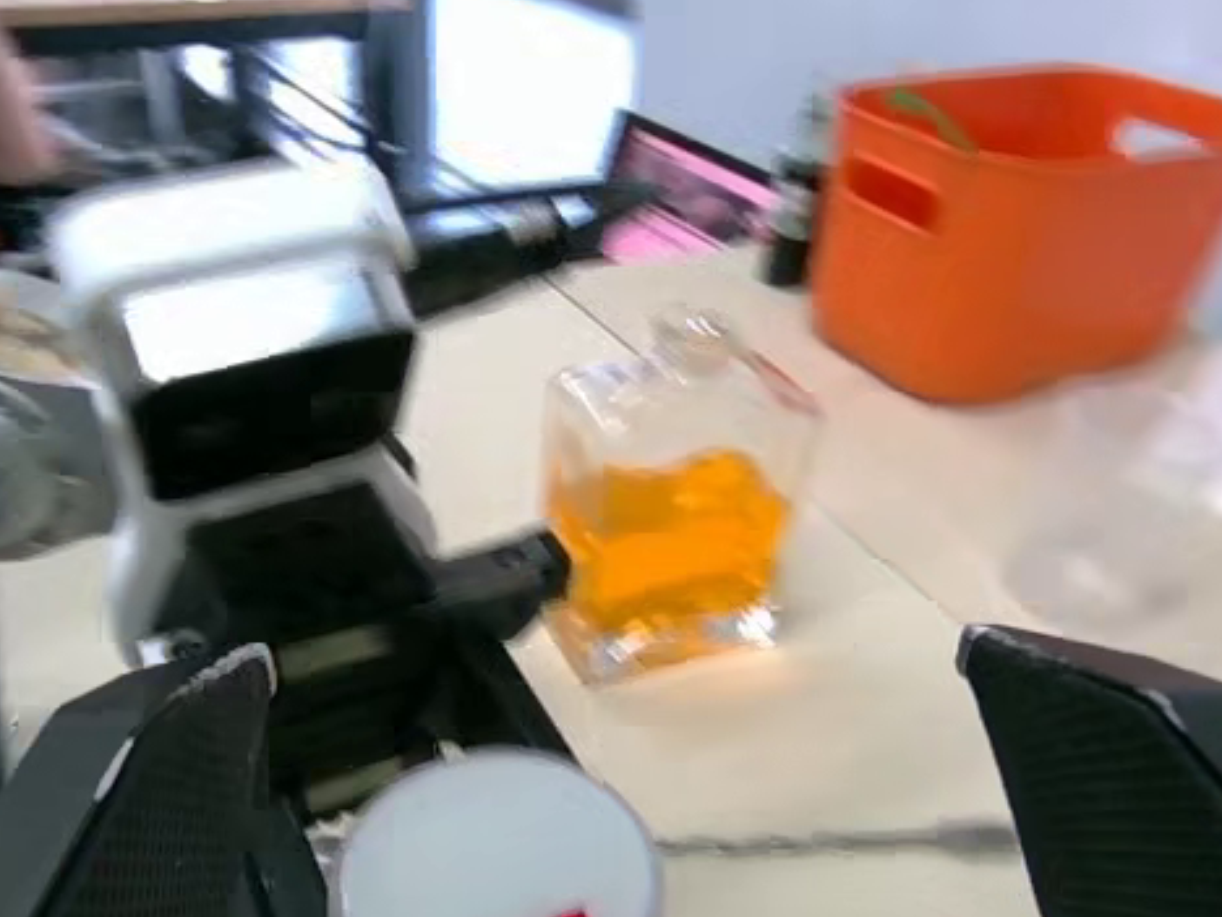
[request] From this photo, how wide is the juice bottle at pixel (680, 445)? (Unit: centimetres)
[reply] 9.9cm
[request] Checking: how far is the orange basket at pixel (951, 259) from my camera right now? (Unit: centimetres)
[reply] 55.9cm
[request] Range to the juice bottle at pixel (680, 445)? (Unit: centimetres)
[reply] 37.9cm
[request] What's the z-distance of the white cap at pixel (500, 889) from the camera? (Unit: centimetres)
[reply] 9.8cm
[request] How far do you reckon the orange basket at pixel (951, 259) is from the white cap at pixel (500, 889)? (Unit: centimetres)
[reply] 56.2cm
